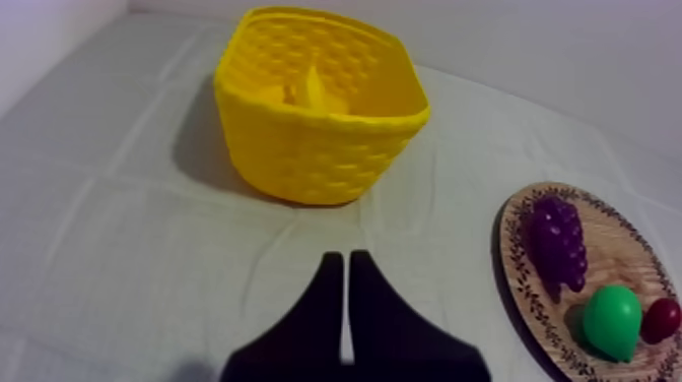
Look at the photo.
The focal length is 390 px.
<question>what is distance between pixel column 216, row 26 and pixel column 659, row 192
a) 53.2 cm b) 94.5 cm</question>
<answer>b)</answer>
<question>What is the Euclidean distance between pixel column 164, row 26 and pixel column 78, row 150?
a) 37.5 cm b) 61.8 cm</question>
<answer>a)</answer>
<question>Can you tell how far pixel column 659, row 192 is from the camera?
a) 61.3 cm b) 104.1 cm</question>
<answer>a)</answer>
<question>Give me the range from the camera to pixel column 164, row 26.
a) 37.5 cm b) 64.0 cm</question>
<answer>b)</answer>
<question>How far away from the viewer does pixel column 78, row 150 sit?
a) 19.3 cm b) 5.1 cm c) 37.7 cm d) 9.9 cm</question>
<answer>c)</answer>
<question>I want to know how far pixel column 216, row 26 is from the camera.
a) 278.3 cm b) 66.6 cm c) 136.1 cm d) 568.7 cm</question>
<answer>b)</answer>
